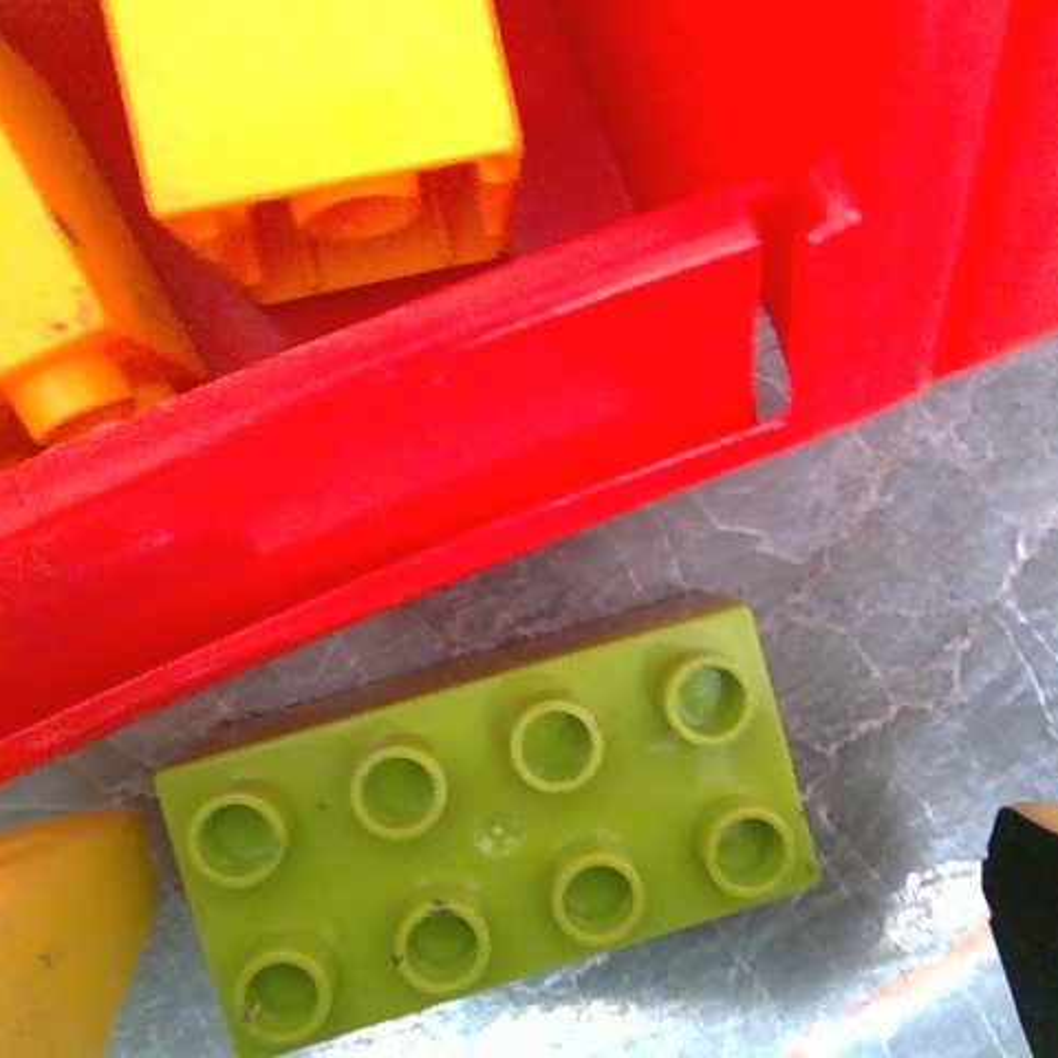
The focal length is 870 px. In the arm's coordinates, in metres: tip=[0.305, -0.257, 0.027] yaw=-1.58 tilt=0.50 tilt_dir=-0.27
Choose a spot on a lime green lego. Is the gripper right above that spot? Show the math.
Lime green lego: pixel (497, 860)
Spot straight below the gripper: (562, 852)
Error right in the picture ≈ -0.007 m
Error up in the picture ≈ 0.001 m
Picture right, in the arm's axes = (cos(yaw), sin(yaw)) = (cos(-1.58), sin(-1.58)) = (-0.009, -1.000)
Picture up, in the arm's axes = (-sin(yaw), cos(yaw)) = (1.000, -0.009)
Move = error right * picture right + error up * picture up = -0.007 * (-0.009, -1.000) + 0.001 * (1.000, -0.009) = (0.001, 0.007) m
New position = tip + move = (0.305, -0.257) + (0.001, 0.007) = (0.306, -0.250) m
Length of the move = sqrt(0.001^2 + 0.007^2) = 0.007 m
Lined up (within 0.02 m)? 0.007 < 0.02, so yes
